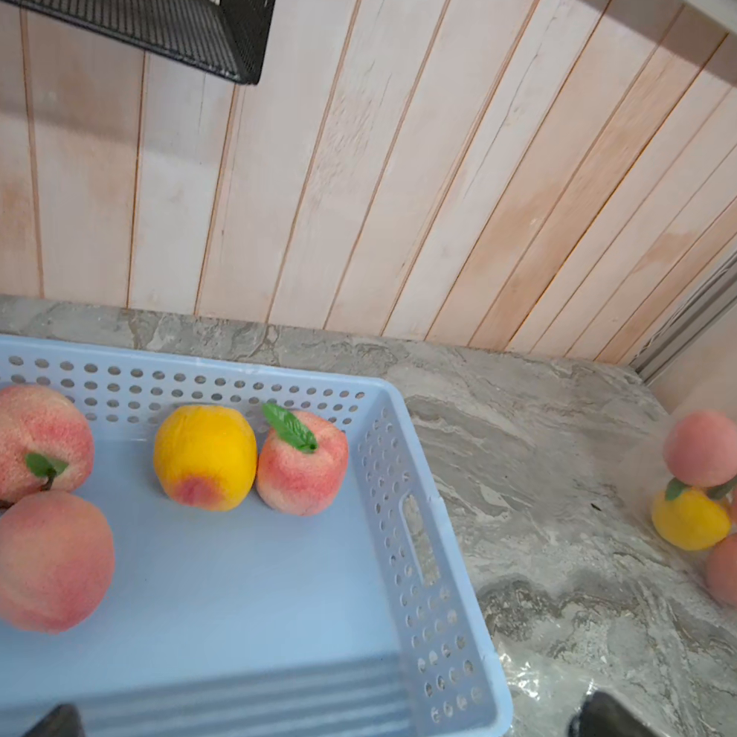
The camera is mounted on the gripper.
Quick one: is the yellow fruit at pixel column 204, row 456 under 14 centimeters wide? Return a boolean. true
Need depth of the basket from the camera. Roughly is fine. Close to 34 centimeters.
